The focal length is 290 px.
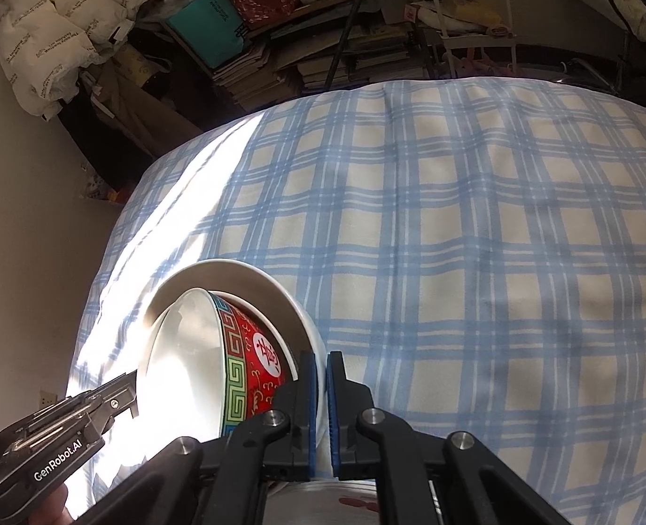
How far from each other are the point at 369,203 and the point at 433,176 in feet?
0.174

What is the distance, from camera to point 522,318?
0.435 ft

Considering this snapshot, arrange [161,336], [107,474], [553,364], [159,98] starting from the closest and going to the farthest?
[553,364]
[161,336]
[107,474]
[159,98]

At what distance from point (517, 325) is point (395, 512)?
0.432 ft

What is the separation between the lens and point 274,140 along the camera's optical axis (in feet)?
0.958

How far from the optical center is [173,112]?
819mm

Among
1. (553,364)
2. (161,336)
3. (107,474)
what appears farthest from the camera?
(107,474)

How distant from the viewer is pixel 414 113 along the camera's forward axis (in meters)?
0.230

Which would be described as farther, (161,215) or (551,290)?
(161,215)

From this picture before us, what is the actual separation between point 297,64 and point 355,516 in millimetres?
1015

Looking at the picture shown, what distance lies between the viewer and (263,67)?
0.757 metres

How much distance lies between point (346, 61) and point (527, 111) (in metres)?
0.782

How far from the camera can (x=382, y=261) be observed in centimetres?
18.2

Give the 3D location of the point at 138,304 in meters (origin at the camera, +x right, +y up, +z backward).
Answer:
(-0.203, -0.043, -0.271)

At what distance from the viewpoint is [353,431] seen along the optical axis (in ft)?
0.239

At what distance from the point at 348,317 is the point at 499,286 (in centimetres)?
9.4

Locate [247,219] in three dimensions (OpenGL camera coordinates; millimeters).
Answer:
(-67, 39, -253)

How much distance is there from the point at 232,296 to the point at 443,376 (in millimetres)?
123

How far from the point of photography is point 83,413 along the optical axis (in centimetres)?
9.1

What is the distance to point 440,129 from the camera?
0.213m

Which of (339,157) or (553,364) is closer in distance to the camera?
(553,364)

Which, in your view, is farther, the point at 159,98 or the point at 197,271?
the point at 159,98

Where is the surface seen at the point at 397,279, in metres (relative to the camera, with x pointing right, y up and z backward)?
(0.045, -0.010, -0.173)
